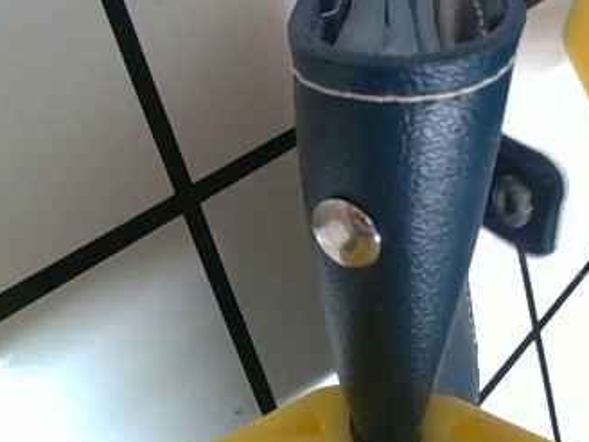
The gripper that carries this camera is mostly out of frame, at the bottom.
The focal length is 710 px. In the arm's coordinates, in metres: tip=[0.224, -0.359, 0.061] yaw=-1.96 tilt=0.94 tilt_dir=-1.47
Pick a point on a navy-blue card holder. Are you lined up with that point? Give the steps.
Navy-blue card holder: pixel (401, 185)
Spot straight below the gripper: (163, 349)
Gap right in the image ≈ -0.026 m, after correcting for the viewing angle (in raw pixels, the point is right of the landing spot)
Gap up in the image ≈ 0.036 m
Image right, in the arm's axes = (cos(yaw), sin(yaw)) = (cos(-1.96), sin(-1.96)) = (-0.379, -0.925)
Image up, in the arm's axes = (-sin(yaw), cos(yaw)) = (0.925, -0.379)
Move = gap right × image right + gap up × image up = -0.026 × (-0.379, -0.925) + 0.036 × (0.925, -0.379) = (0.043, 0.010) m
Goal = tip + move = (0.224, -0.359) + (0.043, 0.010) = (0.267, -0.349) m
Distance to move = √(0.043² + 0.010²) = 0.044 m
Lined up (within 0.02 m)? 0.044 ≥ 0.02, so no
